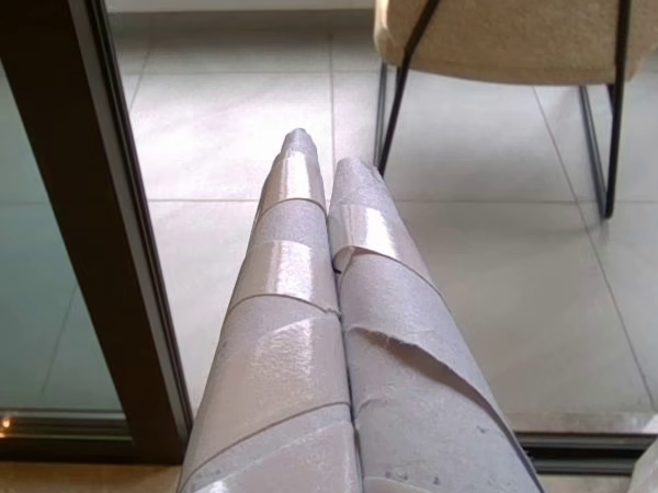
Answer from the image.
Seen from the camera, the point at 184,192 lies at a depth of 183 cm.
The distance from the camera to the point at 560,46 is 136 cm.
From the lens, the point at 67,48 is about 59 cm away.
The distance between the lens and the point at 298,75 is 217 cm.
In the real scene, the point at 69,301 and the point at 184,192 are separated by 90 cm, point to point.
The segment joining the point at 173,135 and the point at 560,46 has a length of 107 cm.
